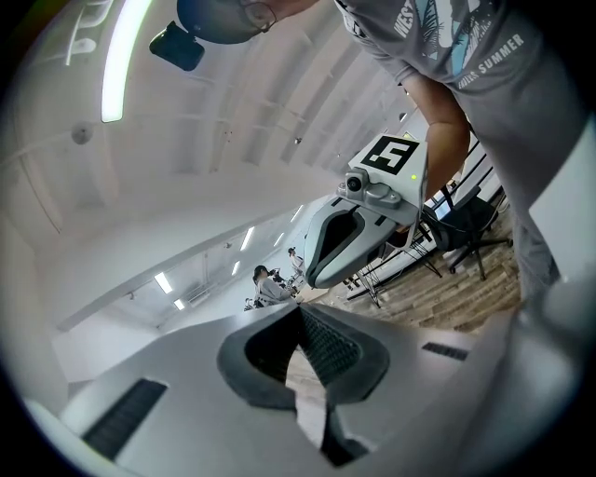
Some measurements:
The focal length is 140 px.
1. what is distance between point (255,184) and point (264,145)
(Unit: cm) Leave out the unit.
95.6
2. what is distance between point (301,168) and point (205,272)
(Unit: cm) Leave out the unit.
474.9
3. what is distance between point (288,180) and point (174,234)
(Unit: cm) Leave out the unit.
278.5
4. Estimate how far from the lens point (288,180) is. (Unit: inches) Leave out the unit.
135.0
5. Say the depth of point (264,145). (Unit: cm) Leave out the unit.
270.9
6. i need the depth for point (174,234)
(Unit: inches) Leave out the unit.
51.6
